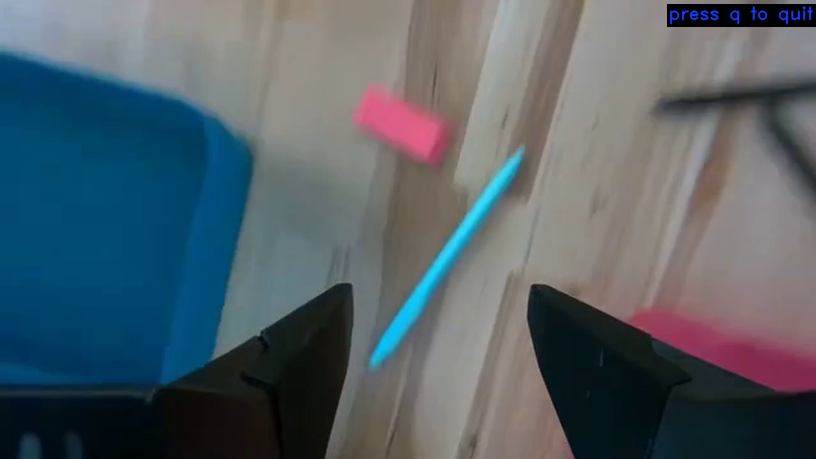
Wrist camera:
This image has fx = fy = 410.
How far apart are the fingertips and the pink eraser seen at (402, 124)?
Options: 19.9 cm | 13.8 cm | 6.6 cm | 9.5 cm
13.8 cm
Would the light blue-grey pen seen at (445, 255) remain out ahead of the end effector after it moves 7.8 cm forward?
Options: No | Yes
Yes
